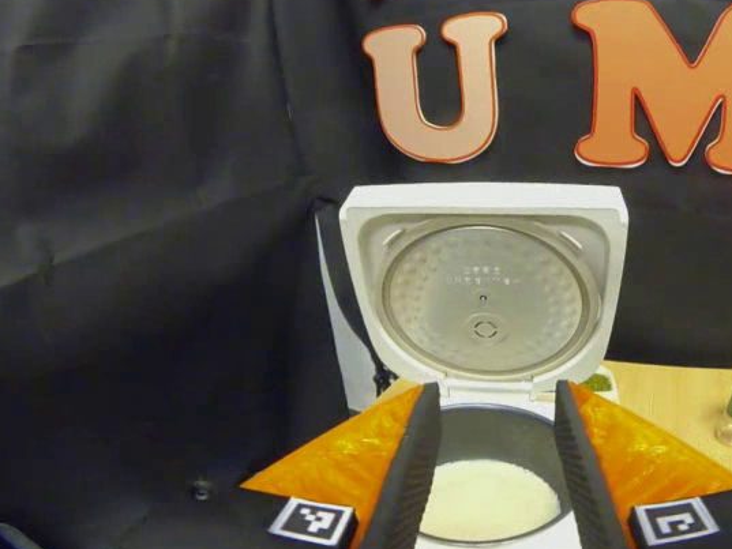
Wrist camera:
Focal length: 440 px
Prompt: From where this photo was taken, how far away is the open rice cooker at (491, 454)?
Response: 47.8 cm.

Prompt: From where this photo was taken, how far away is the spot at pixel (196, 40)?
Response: 77.4 cm.

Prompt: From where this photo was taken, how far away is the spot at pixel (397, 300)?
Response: 43.6 cm.

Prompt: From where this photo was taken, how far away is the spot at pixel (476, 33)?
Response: 65.6 cm.

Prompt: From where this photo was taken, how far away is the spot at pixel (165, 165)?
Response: 77.3 cm.

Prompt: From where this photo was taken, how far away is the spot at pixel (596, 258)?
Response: 32.1 cm.

